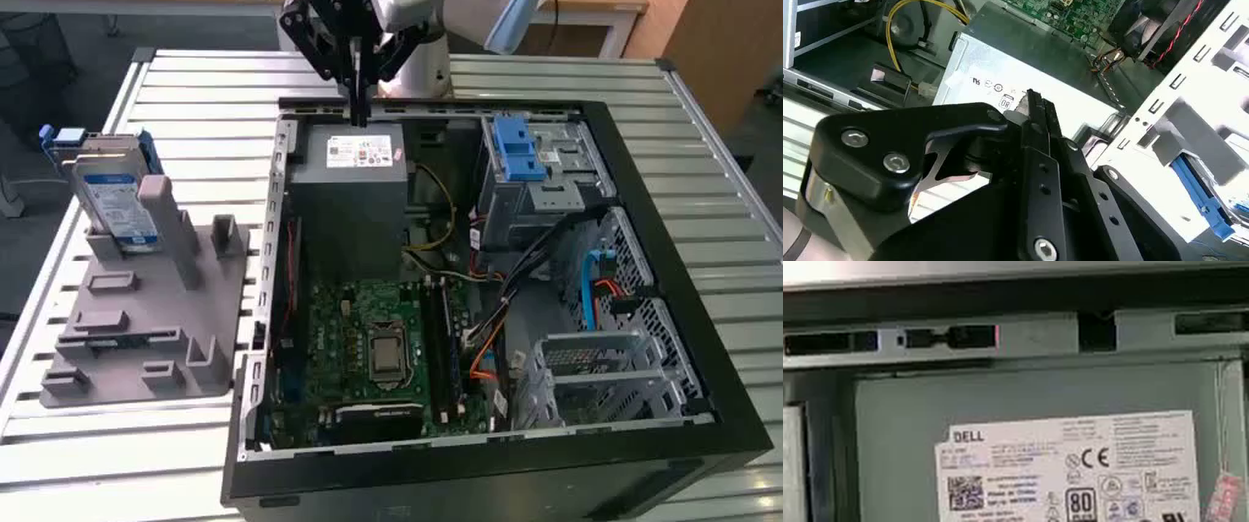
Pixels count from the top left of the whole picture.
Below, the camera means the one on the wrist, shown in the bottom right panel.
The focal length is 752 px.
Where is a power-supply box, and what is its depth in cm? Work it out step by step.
Position in the image: (1039, 502)
Opposite edges: (858, 503), (1248, 482)
Size in the image = sqrt((1248 - 858)**2 + (503 - 482)**2) = 391 px
Physical size ~ 11.5 cm
Depth = focal length * physical size / size in the image = 752 * 11.5 / 391 = 22.1 cm
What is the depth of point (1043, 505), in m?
0.22
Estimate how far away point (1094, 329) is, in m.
0.21
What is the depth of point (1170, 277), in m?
0.21
